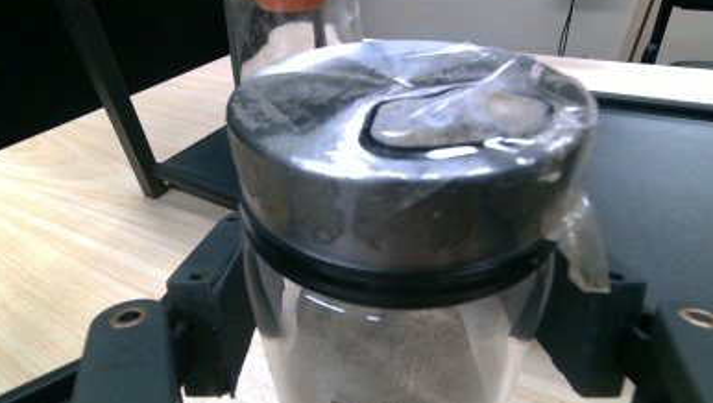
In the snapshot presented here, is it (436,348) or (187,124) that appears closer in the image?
(436,348)

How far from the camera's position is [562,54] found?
149.4cm

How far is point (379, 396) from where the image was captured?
69 millimetres

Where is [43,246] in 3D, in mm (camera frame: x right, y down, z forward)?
(-156, 23, 196)

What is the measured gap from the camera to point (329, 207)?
0.174ft

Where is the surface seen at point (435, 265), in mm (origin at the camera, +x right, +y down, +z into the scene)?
(11, 9, 57)

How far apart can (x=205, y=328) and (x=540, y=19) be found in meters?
1.697

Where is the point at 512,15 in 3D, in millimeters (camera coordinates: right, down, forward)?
(576, -686, 1501)

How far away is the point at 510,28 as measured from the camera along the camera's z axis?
4.998 ft

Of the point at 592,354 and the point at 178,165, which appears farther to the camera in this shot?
the point at 178,165

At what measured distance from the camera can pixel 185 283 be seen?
73 mm

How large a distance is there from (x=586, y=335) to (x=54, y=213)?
25.5cm

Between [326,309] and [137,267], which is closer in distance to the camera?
[326,309]

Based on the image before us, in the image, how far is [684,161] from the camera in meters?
0.219

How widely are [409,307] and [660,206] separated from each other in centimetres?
18.8

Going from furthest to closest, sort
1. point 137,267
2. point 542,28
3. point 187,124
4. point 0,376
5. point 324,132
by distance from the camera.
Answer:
point 542,28 → point 187,124 → point 137,267 → point 0,376 → point 324,132

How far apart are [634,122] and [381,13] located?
1635 mm

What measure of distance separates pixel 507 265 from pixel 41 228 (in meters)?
0.240

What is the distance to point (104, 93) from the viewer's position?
0.629 ft

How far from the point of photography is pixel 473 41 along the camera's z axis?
160.7 cm

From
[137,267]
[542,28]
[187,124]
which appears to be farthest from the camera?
[542,28]

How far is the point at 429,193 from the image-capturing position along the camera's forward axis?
0.165ft

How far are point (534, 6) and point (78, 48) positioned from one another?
1612mm
